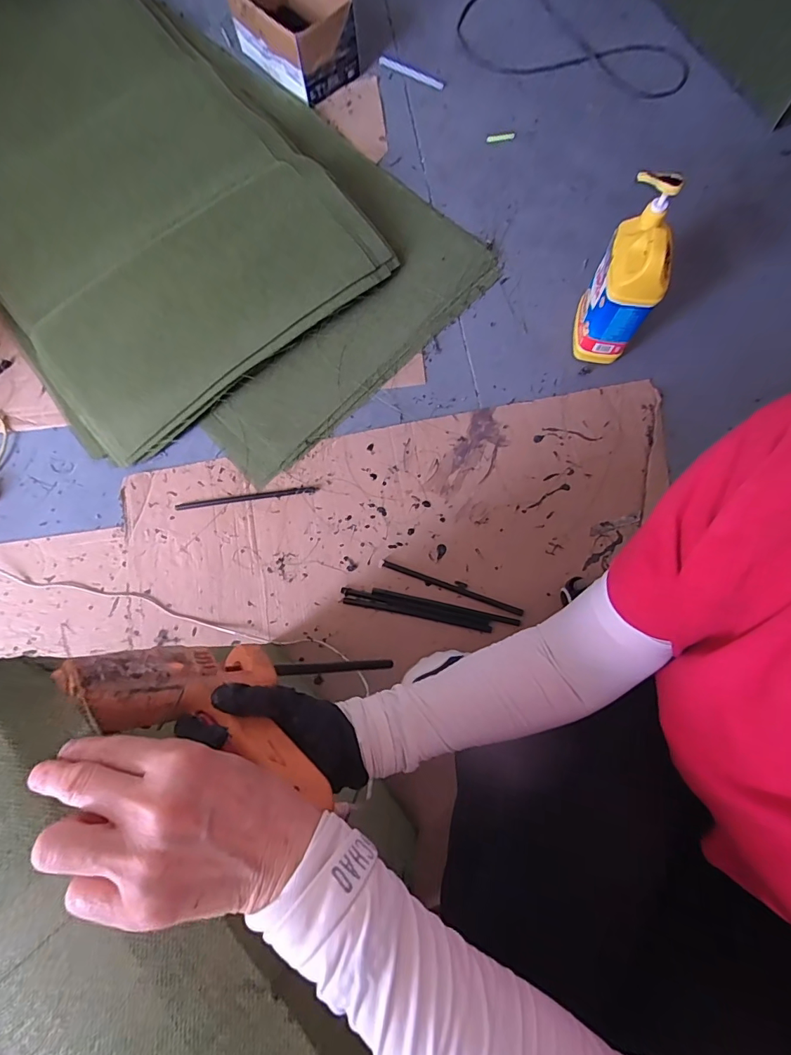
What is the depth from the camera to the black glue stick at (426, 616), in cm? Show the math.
Edges: (343, 597), (494, 628)
Real size across the line of sight: about 27.6 cm
Size in the image = sqrt((494 - 343)^2 + (628 - 597)^2) = 154 px
Focal length: about 450 px
Depth = focal length * real size / size in the image = 450 * 27.6 / 154 = 80.6 cm
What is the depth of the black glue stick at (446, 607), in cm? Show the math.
Edges: (371, 593), (519, 622)
Real size across the line of sight: about 27.1 cm
Size in the image = sqrt((519 - 371)^2 + (622 - 593)^2) = 151 px
Depth = focal length * real size / size in the image = 450 * 27.1 / 151 = 80.8 cm
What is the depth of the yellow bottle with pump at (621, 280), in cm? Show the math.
Edges: (678, 174), (590, 363)
Real size across the line of sight: about 37.2 cm
Size in the image = sqrt((678 - 590)^2 + (363 - 174)^2) = 208 px
Depth = focal length * real size / size in the image = 450 * 37.2 / 208 = 80.5 cm
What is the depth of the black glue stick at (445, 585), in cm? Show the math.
Edges: (382, 562), (524, 612)
Real size across the line of sight: about 27.2 cm
Size in the image = sqrt((524 - 382)^2 + (612 - 562)^2) = 151 px
Depth = focal length * real size / size in the image = 450 * 27.2 / 151 = 81.1 cm
